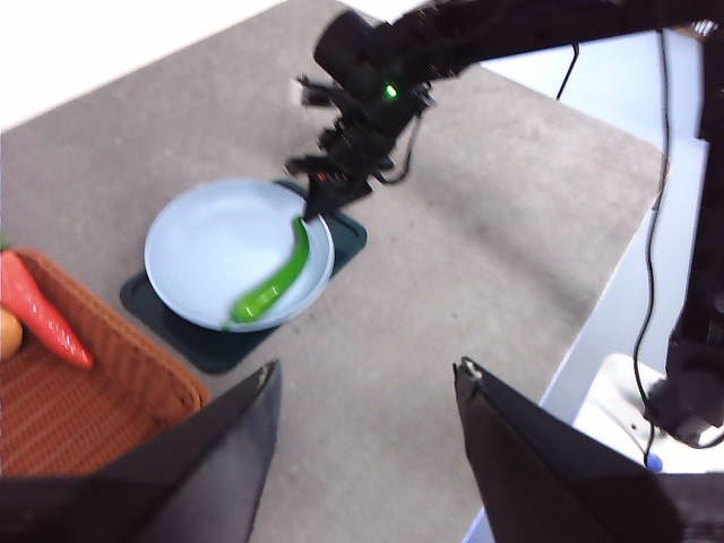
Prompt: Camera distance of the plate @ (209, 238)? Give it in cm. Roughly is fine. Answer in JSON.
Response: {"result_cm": 63}

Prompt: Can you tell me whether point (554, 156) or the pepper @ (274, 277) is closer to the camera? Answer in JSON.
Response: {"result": "pepper @ (274, 277)"}

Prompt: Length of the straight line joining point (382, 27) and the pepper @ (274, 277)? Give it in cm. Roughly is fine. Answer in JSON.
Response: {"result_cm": 28}

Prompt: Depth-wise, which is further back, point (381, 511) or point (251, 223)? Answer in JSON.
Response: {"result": "point (251, 223)"}

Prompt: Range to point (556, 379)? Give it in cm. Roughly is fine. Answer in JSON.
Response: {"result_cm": 56}

